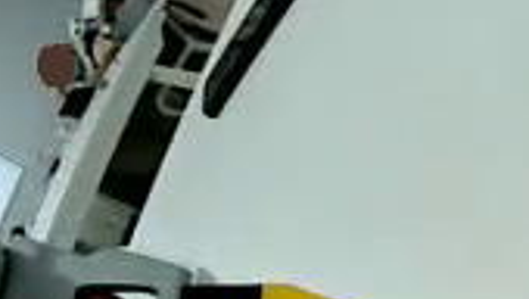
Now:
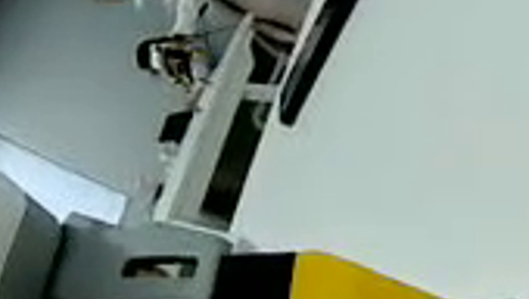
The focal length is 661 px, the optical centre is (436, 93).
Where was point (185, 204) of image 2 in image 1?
[81, 182]
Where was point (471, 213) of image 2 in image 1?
[428, 239]
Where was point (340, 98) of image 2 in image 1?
[269, 94]
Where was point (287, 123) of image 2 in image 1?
[211, 115]
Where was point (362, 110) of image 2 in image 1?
[298, 116]
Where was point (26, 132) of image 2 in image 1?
out of view
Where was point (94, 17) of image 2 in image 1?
out of view
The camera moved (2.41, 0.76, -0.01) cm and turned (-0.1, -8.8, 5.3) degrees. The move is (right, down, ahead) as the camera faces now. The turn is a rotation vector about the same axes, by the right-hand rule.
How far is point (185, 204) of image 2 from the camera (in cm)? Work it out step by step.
Same point in image 1: (81, 182)
Lens distortion: too large to triangulate
Depth ≈ 181.8 cm
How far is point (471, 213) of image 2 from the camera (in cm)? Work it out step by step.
Same point in image 1: (428, 239)
Lens distortion: small
Without the rotation = (428, 239) rotated by (0.1, 8.8, -5.3) degrees = (544, 235)
Disparity in x = 544 − 471 = 73 px
Pixels from centre = 544 − 436 = 108 px
Depth = (focal length × move right − pixels from centre × move ahead) ÷ disparity = (661 × 2.41 − 108 × (-0.01)) ÷ 73 = (1593.01 − (-1.08)) ÷ 73 = 1594.09 ÷ 73 = 21.8 cm
